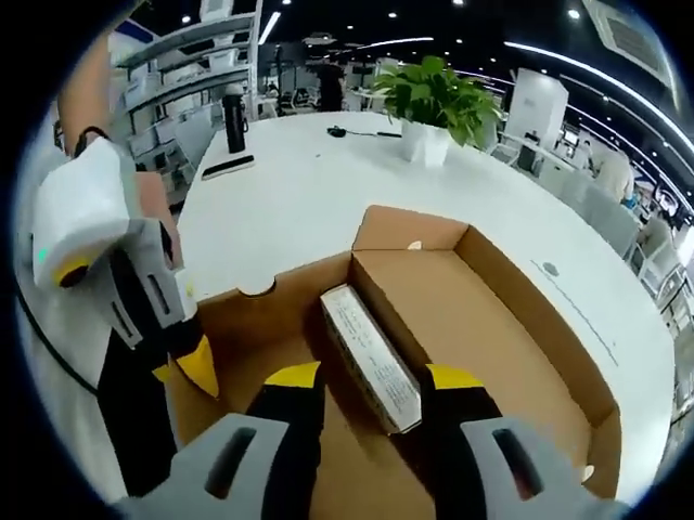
- Measure the straight-line distance from the point at column 419, row 343 to the point at column 203, row 268.
1: 30.0 centimetres 2: 14.1 centimetres
- 1
- Please determine whether the point at column 457, row 377 is closer to the camera than the point at column 419, row 343.
1: Yes 2: No
- 1
- how far away is the point at column 304, row 219 from the camera in this shot
1: 23.1 centimetres 2: 36.5 centimetres
- 2
- Need depth of the point at column 282, row 172 from the camera.
1: 23.4 centimetres 2: 50.6 centimetres 3: 10.8 centimetres 4: 109.6 centimetres
- 2
- Depth-wise, the point at column 203, row 268 or the point at column 444, row 267: which comes first?
1: the point at column 203, row 268 2: the point at column 444, row 267
- 2
- How far away from the viewer does the point at column 483, row 277 sit?
1: 100.0 centimetres 2: 23.5 centimetres 3: 48.5 centimetres 4: 206.2 centimetres
- 2
